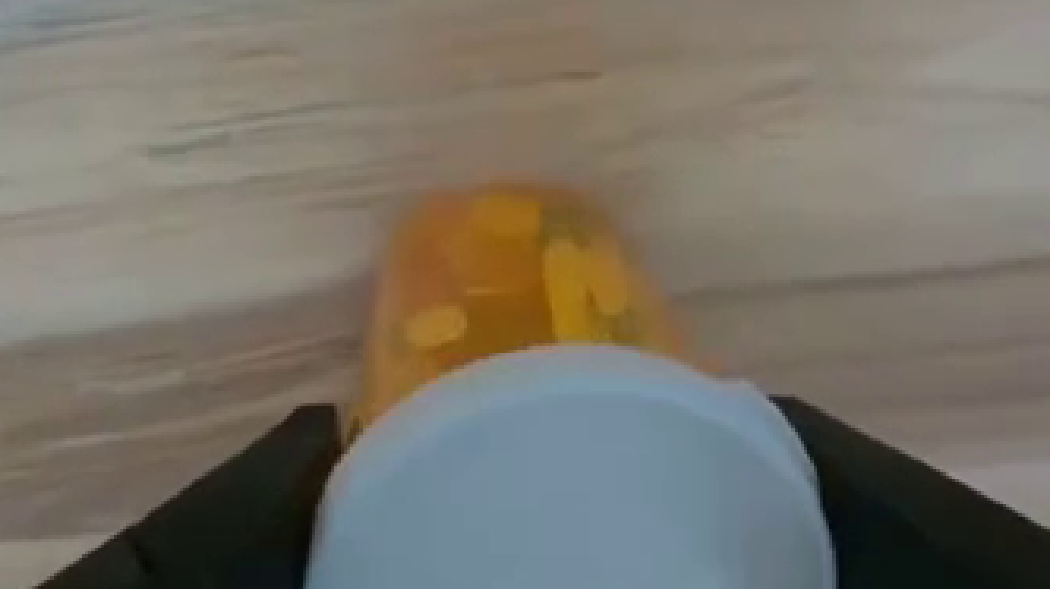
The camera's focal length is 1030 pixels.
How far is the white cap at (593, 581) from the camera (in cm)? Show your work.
True span ≈ 4.2 cm
Edge pixels: (307, 581), (834, 581)
Apparent span = 834 - 307 = 527 px
Distance from the camera = focal length * true span / apparent span = 1030 * 4.2 / 527 = 8.2 cm
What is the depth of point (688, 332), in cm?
15.1
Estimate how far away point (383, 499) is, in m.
0.078
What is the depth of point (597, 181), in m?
0.144
